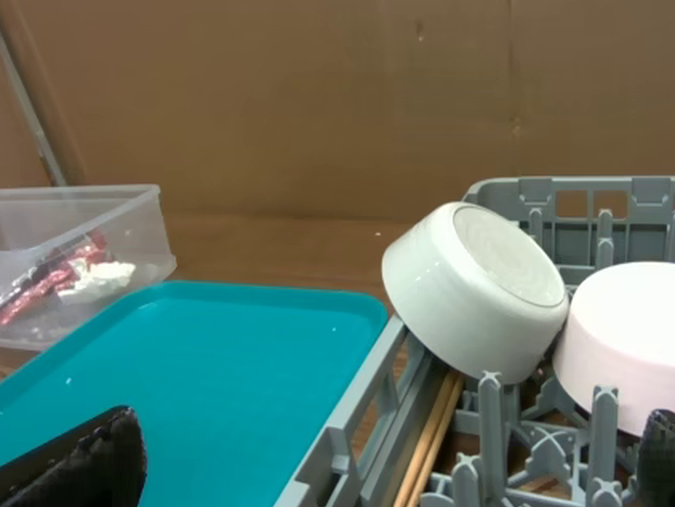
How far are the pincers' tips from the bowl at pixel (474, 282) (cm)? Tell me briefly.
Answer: Approximately 17.8 centimetres.
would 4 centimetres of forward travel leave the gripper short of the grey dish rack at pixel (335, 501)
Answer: Yes.
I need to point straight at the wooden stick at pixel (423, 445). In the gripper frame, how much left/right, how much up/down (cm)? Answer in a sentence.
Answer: The sideways and vertical offset from the gripper's axis to the wooden stick at pixel (423, 445) is 1.8 centimetres to the right and 15.1 centimetres down.
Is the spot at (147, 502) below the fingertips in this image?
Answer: Yes.
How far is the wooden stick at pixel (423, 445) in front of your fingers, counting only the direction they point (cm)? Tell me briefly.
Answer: About 14.6 centimetres, forward only.
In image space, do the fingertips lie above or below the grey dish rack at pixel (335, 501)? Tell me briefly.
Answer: The fingertips appear above the grey dish rack at pixel (335, 501) in the image.
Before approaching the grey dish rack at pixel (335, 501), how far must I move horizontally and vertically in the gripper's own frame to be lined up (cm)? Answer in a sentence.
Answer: It's 2.2 centimetres to the left and 11.0 centimetres down.
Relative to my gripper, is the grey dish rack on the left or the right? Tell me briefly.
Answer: My answer: left.
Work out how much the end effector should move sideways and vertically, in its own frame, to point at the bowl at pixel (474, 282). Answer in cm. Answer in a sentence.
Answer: The alignment correction needed for the bowl at pixel (474, 282) in the gripper frame is 4.3 centimetres to the right and 5.7 centimetres down.
